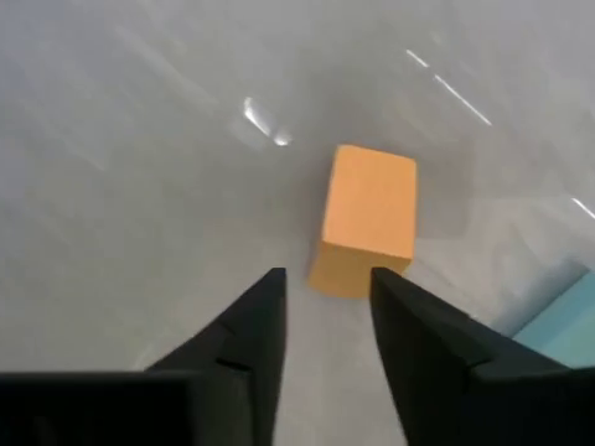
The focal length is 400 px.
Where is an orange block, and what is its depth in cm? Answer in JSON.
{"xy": [367, 217], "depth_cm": 13.1}
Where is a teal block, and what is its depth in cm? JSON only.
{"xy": [588, 315], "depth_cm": 14.6}
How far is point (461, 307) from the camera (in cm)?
16.4
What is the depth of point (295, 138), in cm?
15.2
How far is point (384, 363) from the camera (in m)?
0.10
